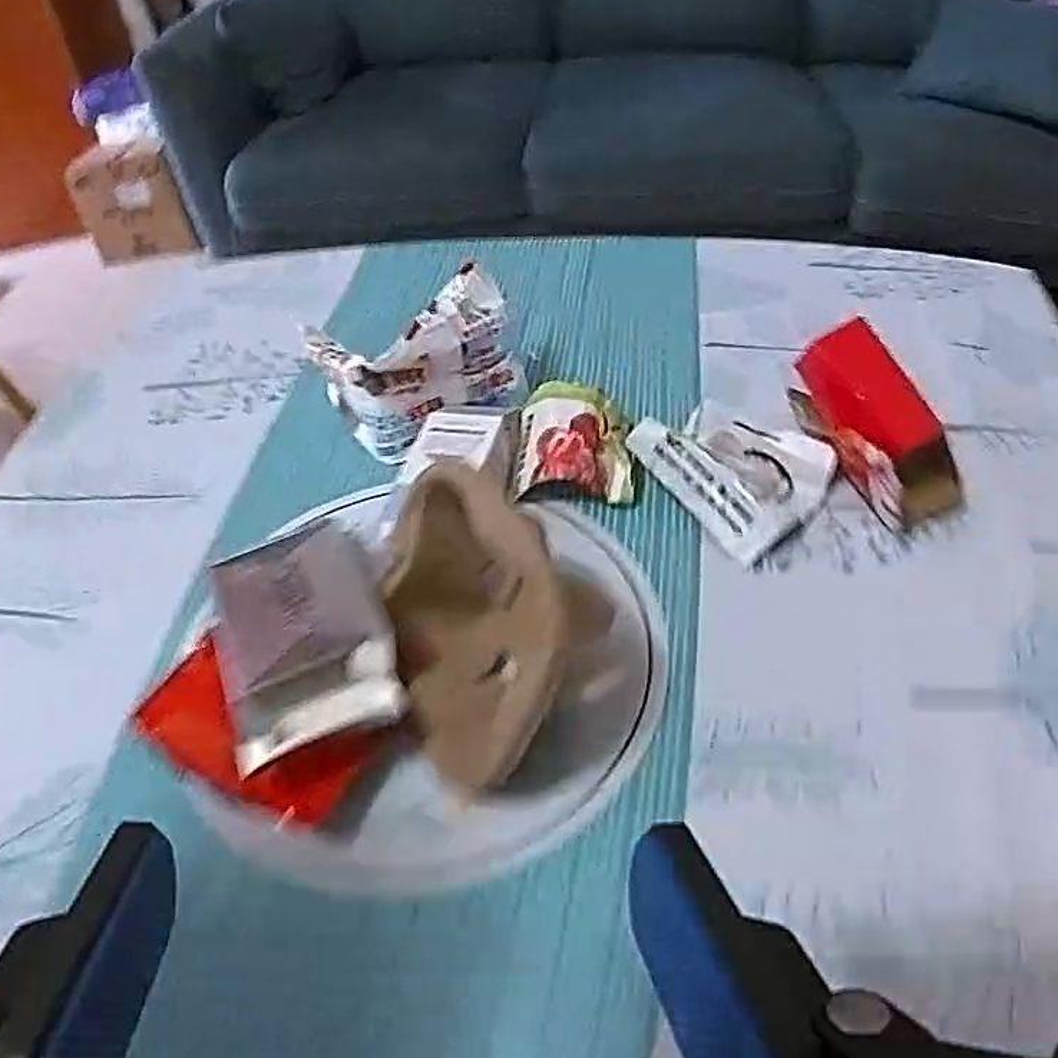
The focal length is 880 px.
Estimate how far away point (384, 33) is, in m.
1.671
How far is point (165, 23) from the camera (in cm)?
203.2
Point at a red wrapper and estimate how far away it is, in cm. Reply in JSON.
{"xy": [301, 782], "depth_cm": 30.6}
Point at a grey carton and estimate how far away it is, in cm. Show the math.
Position in the image: (297, 620)
Edge pixels: (220, 670), (386, 613)
Size in the image = sqrt((386 - 220)^2 + (670 - 613)^2) = 176 px
Real size: about 6.5 cm
Depth = focal length * real size / size in the image = 880 * 6.5 / 176 = 32.5 cm
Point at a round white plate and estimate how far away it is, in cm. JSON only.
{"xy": [620, 690], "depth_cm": 32.3}
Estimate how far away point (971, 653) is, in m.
0.296
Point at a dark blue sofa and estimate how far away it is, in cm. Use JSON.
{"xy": [658, 79], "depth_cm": 144.1}
